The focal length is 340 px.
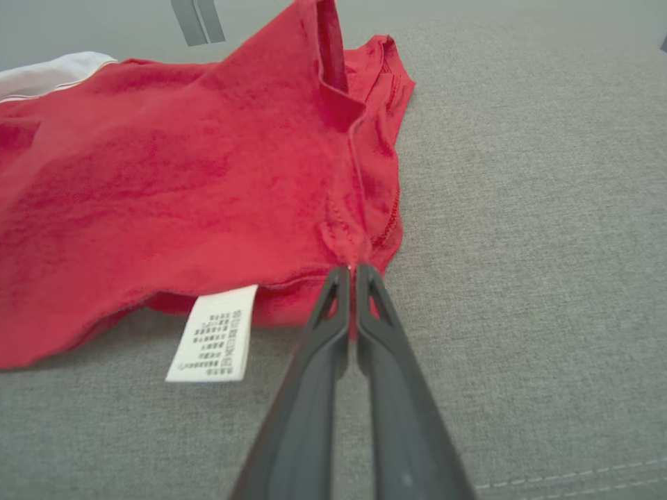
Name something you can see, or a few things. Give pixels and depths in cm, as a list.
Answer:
- white care label (214, 337): 11.0 cm

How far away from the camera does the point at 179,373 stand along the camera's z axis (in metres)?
0.104

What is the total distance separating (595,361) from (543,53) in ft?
0.901

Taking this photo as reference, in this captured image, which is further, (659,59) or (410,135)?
(659,59)

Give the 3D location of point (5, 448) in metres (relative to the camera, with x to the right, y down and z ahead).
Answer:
(-0.138, 0.084, 0.139)

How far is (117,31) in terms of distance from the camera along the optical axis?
65.4 centimetres

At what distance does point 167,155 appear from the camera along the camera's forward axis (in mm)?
177

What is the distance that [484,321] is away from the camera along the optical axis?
0.467 feet

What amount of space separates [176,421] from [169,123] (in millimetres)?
143

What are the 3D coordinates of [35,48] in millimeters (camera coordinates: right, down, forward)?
(-599, -406, 665)

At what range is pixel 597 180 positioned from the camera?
0.592 ft

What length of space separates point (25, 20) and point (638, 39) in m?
0.966

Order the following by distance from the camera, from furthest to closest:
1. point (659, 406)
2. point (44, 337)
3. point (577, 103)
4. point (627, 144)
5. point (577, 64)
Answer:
point (577, 64)
point (577, 103)
point (627, 144)
point (44, 337)
point (659, 406)

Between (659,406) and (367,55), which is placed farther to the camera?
(367,55)

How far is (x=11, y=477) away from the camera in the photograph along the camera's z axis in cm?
13.3

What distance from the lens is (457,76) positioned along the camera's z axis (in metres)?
0.265

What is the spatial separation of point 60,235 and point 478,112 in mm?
254

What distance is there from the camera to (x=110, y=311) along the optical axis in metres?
0.147
